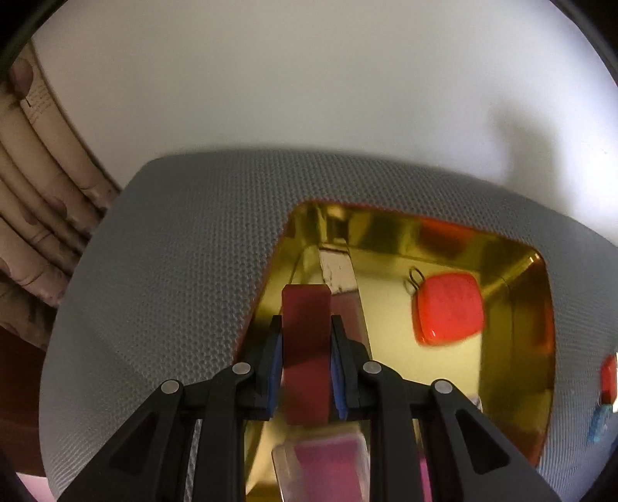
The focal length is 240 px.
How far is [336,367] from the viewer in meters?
0.083

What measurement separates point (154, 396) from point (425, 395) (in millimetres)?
86

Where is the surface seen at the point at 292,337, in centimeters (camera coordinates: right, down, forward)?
(-0.7, 3.3, 9.8)

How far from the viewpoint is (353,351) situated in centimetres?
8.6

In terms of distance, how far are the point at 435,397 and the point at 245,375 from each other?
0.061m

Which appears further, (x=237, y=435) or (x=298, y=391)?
(x=298, y=391)

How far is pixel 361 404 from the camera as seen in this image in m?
0.062

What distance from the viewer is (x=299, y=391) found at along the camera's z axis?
9.7 cm

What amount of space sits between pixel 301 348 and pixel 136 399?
0.577 ft

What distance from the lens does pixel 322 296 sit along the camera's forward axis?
0.334 ft

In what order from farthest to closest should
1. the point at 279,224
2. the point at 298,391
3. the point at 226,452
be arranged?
the point at 279,224, the point at 298,391, the point at 226,452

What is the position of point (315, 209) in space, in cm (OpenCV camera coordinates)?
(0.5, -3.7, 16.8)

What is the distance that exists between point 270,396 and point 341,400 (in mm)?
23

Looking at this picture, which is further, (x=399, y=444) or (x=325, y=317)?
(x=325, y=317)

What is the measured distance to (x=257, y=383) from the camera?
0.228 ft

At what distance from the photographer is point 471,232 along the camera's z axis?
0.455ft

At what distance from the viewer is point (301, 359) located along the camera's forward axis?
0.097 m

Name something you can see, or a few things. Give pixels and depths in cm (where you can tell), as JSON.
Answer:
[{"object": "gold-lined tin", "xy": [513, 309]}, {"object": "dark red flat block", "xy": [306, 348], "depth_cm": 9.8}]
